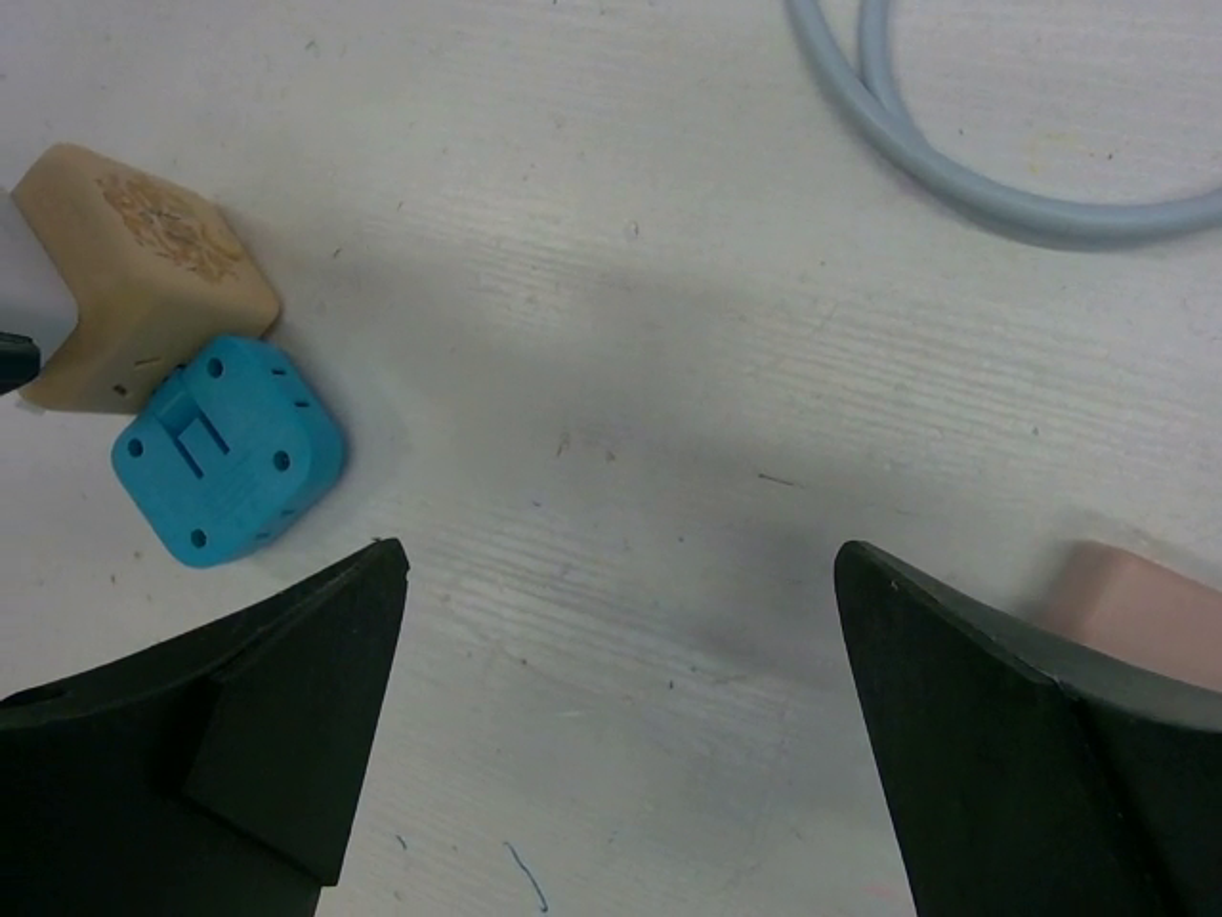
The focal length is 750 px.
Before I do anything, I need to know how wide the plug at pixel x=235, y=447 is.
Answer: It measures about 67 mm.
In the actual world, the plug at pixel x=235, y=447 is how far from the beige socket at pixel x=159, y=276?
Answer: Best guess: 52 mm.
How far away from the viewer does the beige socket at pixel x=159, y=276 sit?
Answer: Around 206 mm.
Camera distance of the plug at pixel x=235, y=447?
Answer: Somewhere near 226 mm.
